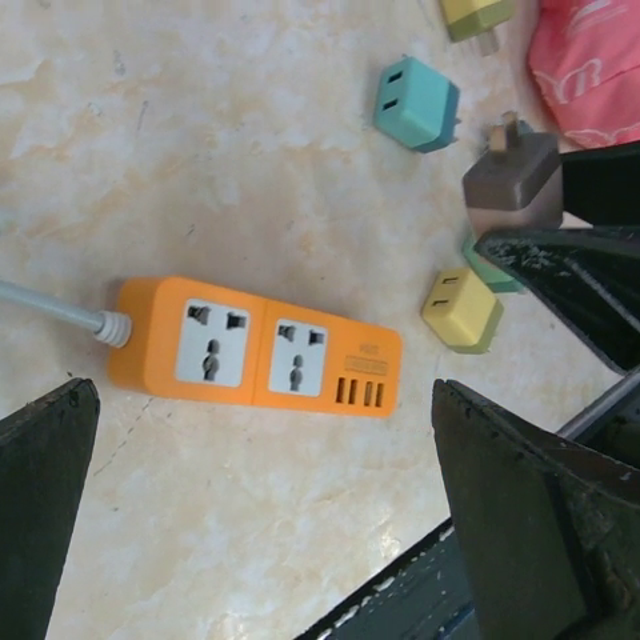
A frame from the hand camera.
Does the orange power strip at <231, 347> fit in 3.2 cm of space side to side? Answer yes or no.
No
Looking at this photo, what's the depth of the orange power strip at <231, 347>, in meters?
0.245
